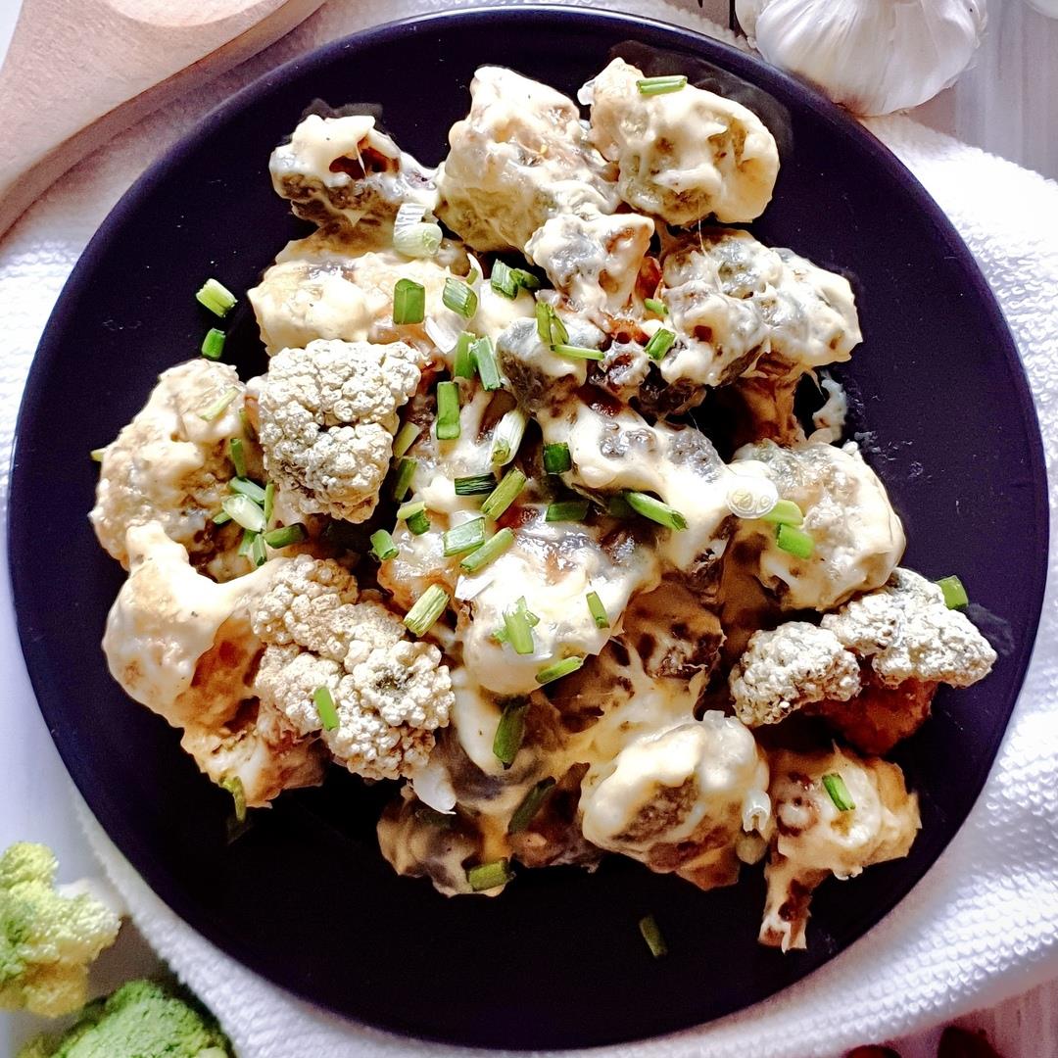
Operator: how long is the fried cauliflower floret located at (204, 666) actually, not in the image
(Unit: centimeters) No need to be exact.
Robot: 7 centimetres
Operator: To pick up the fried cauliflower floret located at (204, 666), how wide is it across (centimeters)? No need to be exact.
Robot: 5 centimetres
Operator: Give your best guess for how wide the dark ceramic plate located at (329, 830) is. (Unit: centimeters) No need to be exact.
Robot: 26 centimetres
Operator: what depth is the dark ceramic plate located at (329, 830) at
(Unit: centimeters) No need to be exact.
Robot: 42 centimetres
